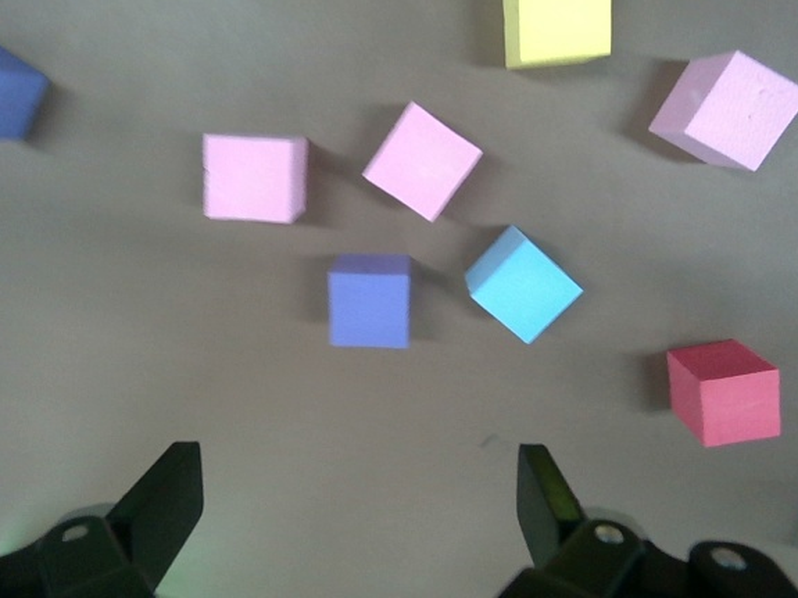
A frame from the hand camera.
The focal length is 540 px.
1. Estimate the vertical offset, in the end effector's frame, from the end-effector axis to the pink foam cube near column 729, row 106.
Up: 16 cm.
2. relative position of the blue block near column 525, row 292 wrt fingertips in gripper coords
Right: 11 cm, then up: 2 cm, then forward: 24 cm.
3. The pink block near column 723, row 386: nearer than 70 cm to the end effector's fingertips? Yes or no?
Yes.
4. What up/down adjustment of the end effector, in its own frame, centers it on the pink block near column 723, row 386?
Down: 5 cm.
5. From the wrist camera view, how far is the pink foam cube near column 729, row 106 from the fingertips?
36 cm.
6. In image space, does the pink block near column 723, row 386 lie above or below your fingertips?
Above.
